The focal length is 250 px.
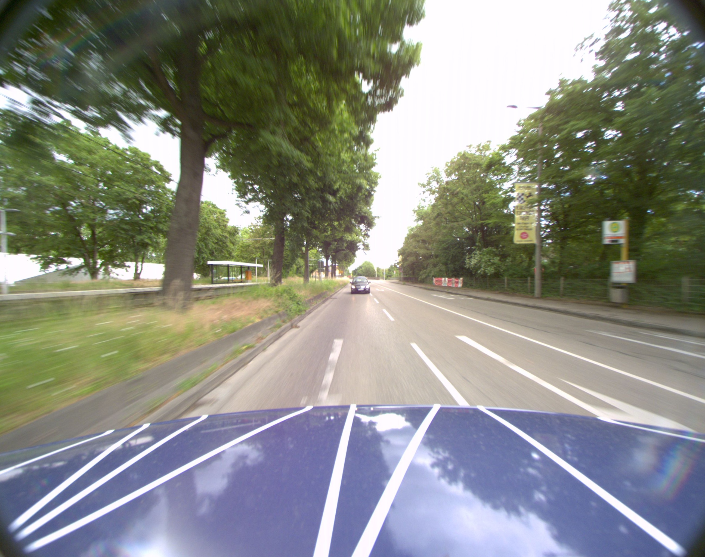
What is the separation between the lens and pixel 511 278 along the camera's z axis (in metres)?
18.2

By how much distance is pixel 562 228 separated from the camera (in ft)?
59.3

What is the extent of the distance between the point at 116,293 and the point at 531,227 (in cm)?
2506

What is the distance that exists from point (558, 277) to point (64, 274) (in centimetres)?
3819

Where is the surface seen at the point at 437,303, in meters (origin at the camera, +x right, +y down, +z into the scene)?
(5.06, 1.31, 15.01)

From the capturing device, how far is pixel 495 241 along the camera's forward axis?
82.2ft

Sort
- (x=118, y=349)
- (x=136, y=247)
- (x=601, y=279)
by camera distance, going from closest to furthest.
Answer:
(x=118, y=349) → (x=601, y=279) → (x=136, y=247)

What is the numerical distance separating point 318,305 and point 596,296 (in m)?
13.4

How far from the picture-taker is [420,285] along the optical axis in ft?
124

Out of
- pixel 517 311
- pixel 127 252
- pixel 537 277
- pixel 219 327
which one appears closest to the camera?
pixel 219 327

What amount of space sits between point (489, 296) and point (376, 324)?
12.5 meters

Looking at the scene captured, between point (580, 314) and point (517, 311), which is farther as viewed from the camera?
point (517, 311)

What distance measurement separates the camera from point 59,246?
65.2 feet

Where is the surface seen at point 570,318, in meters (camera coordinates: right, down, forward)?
(8.59, 1.46, 9.83)

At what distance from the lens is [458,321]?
29.2ft

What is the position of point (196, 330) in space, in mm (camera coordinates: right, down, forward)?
(-3168, 980, 4982)

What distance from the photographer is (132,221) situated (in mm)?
19618

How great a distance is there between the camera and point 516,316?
990cm

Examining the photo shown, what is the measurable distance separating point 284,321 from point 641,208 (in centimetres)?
1640

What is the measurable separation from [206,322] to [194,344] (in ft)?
2.80

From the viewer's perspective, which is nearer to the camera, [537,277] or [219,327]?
[219,327]

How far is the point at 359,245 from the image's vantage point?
124ft

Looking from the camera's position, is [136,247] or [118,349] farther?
[136,247]
